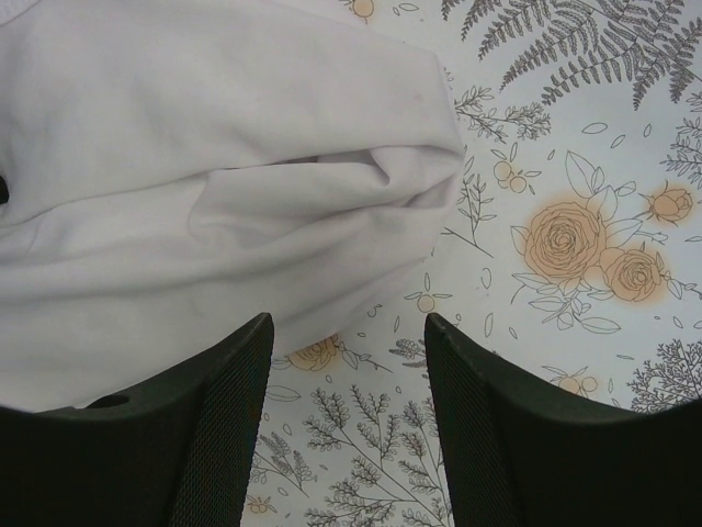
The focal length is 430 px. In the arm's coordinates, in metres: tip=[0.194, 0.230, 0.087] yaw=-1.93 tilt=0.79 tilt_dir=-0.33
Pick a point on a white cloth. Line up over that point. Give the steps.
White cloth: pixel (161, 222)
Where the gripper would land: (352, 298)
Offset right in the picture ~ -0.084 m
Offset up in the picture ~ 0.037 m
Picture right, in the arm's axes = (cos(yaw), sin(yaw)) = (cos(-1.93), sin(-1.93)) = (-0.352, -0.936)
Picture up, in the arm's axes = (-sin(yaw), cos(yaw)) = (0.936, -0.352)
Move = offset right * picture right + offset up * picture up = -0.084 * (-0.352, -0.936) + 0.037 * (0.936, -0.352) = (0.064, 0.066) m
Target = tip + move = (0.194, 0.230) + (0.064, 0.066) = (0.258, 0.296) m
Length of the move = sqrt(0.064**2 + 0.066**2) = 0.092 m
Lined up before the move (within 0.02 m)? 0.092 >= 0.02, so no
